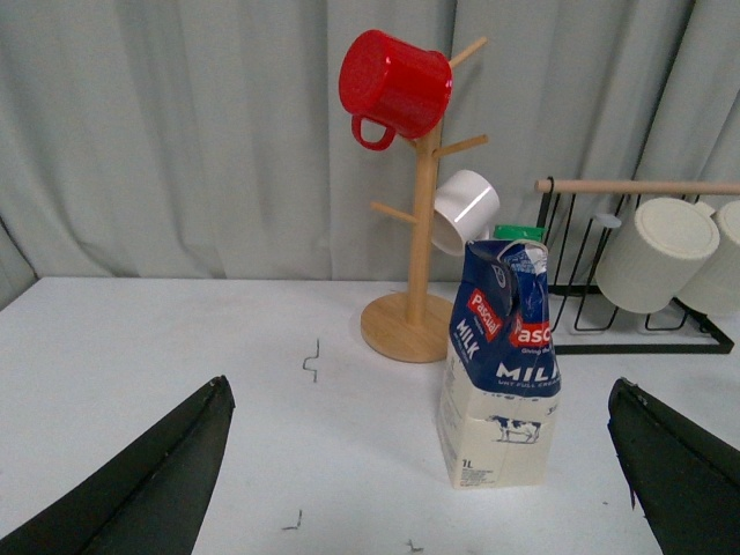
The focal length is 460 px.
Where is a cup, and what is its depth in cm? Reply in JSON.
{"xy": [394, 83], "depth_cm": 34.3}
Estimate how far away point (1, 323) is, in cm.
54.2
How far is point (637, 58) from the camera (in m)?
0.46
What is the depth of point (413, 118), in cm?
37.3
